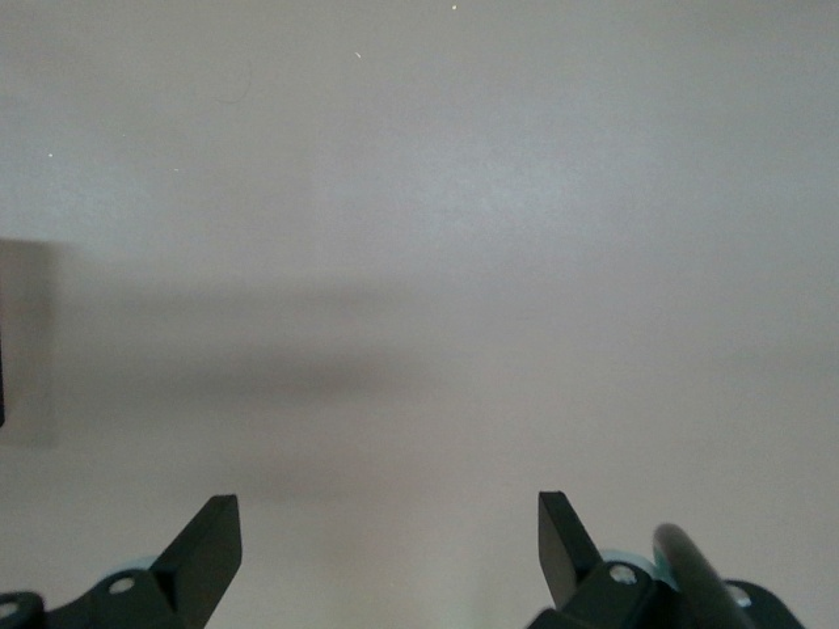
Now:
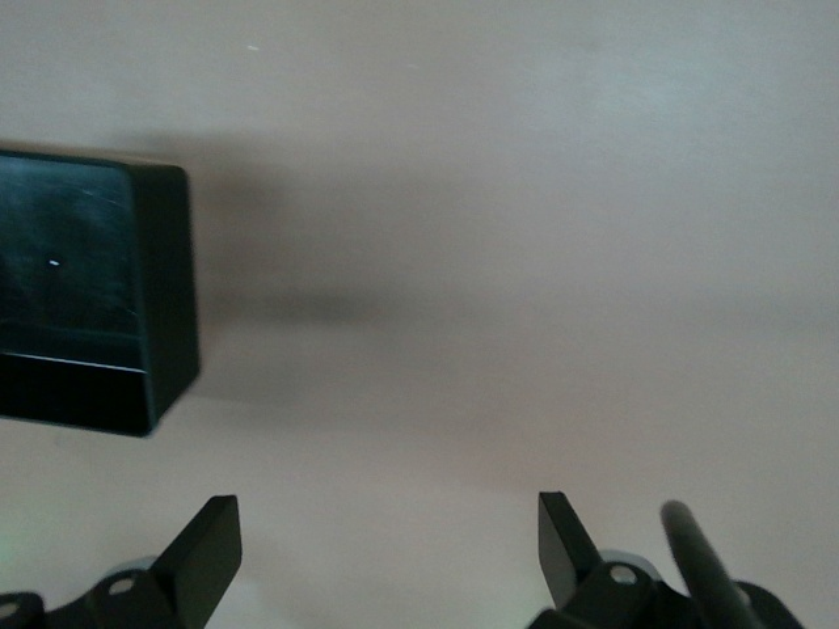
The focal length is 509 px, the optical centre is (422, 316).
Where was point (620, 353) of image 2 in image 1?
[361, 381]
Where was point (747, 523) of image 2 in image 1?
[488, 522]
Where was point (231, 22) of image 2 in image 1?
[34, 134]
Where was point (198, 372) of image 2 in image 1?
[4, 420]
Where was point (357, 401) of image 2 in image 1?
[151, 437]
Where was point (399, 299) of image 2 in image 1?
[180, 346]
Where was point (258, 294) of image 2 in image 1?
[61, 347]
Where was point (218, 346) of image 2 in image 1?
[24, 395]
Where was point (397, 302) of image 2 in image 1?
[179, 348]
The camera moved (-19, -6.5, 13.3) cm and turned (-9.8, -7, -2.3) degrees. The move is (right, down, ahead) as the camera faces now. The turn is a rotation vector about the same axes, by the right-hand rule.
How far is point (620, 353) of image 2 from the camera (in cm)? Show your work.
In image 1: (361, 381)
Lens distortion: small
With the camera's turn undone = (361, 381) rotated by (9.8, 7, 2.3) degrees = (423, 292)
Shift in x = 423 - 620 = -197 px
Pixels from centre = 423 - 422 = 1 px
Depth = (focal length * move right - pixels from centre * move ahead) / shift = (509 * (-19) - 1 * 13.3) / (-197) = (-9671 - 13.3) / (-197) = -9684.3 / (-197) = 49.2 cm
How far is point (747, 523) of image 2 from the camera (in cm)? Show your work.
In image 1: (488, 522)
Lens distortion: small
With the camera's turn undone = (488, 522) rotated by (9.8, 7, 2.3) degrees = (541, 433)
Shift in x = 541 - 747 = -206 px
Pixels from centre = 541 - 422 = 119 px
Depth = (focal length * move right - pixels from centre * move ahead) / shift = (509 * (-19) - 119 * 13.3) / (-206) = (-9671 - 1582.7) / (-206) = -11253.7 / (-206) = 54.6 cm
